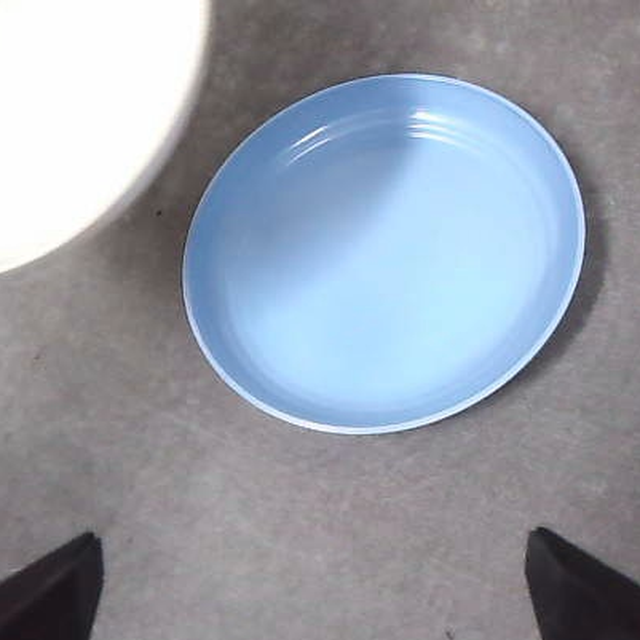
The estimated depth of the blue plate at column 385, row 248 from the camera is 15 inches.
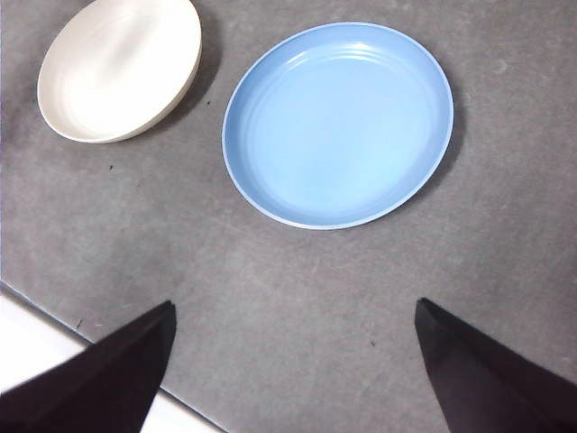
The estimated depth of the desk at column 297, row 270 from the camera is 13 inches.
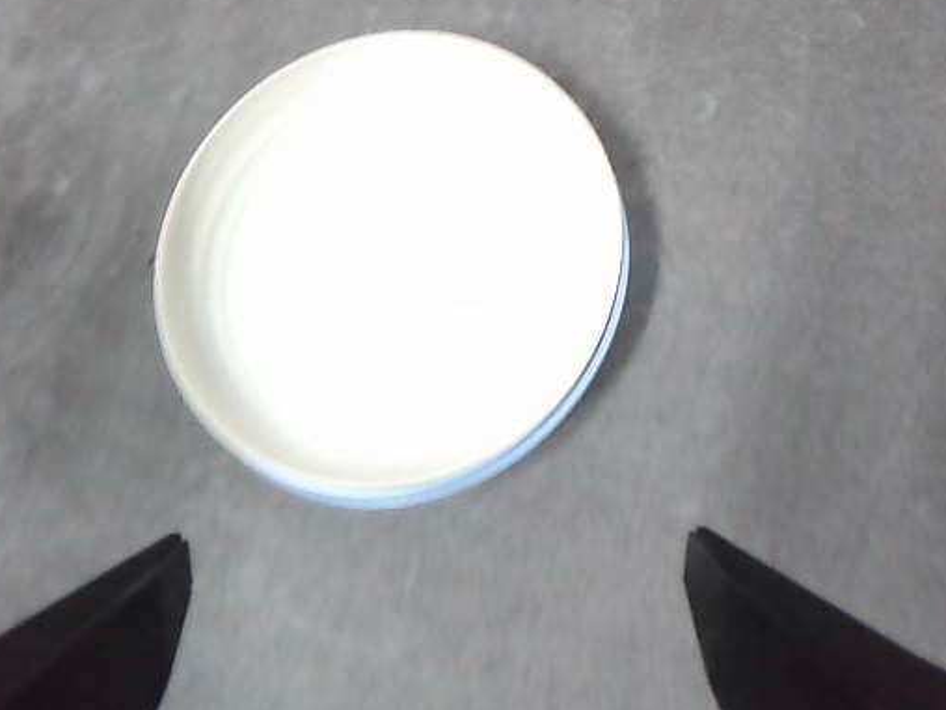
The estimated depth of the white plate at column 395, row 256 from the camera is 15 inches.
